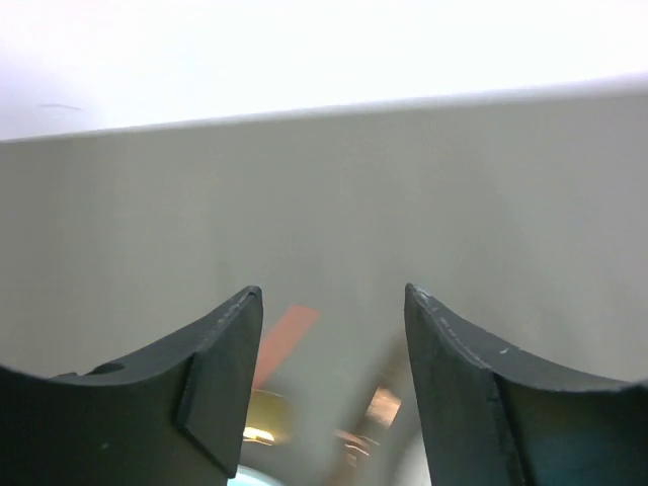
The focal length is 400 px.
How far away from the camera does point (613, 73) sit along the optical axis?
473 mm

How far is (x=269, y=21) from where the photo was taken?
12.46 inches

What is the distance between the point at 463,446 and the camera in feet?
0.271

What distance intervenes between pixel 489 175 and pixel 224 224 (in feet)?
0.904

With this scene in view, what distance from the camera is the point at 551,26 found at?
38.3 centimetres

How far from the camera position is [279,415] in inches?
12.27

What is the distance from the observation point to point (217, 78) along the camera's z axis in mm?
360

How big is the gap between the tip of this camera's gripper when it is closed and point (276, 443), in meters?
0.211

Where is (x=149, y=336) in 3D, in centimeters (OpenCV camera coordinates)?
(-14.9, 7.7, 32.5)

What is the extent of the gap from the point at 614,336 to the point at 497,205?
0.528ft

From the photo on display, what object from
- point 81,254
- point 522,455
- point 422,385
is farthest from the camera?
point 81,254

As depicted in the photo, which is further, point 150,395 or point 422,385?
point 422,385

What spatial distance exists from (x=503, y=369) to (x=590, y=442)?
1.05 inches

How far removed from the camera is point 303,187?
38.8 centimetres

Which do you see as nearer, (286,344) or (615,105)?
(286,344)

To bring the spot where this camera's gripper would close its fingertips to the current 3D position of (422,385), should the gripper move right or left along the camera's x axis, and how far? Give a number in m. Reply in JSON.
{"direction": "right", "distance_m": 0.027}

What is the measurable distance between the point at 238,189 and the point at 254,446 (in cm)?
22.4

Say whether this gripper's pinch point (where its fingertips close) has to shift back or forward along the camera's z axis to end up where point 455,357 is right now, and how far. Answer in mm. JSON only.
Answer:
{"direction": "back", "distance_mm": 62}

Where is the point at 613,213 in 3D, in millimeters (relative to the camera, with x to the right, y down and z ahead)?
(300, -32, 413)

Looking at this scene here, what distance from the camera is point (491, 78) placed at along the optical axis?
0.435 m

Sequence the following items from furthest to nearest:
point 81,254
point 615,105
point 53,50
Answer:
point 615,105 → point 81,254 → point 53,50

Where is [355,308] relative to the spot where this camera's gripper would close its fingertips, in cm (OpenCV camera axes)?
(2.3, 3.8, 20.1)

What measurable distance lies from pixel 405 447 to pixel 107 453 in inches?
11.93

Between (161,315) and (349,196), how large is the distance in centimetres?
20.2

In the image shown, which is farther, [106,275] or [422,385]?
[106,275]

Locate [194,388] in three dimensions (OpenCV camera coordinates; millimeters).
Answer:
(-27, 29, 80)

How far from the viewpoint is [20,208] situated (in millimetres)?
355
